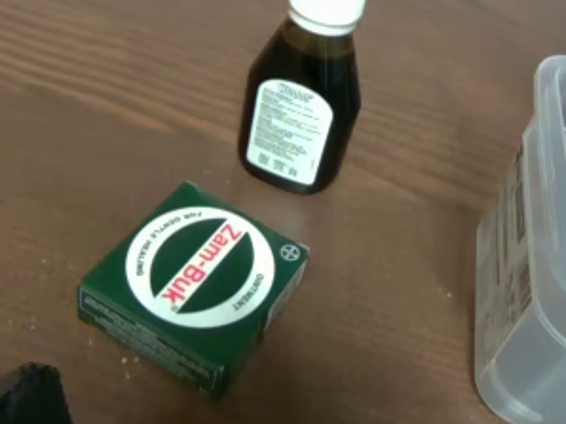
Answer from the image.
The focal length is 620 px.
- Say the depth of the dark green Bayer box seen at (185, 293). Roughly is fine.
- 9 inches.
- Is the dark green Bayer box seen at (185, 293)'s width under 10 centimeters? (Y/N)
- Y.
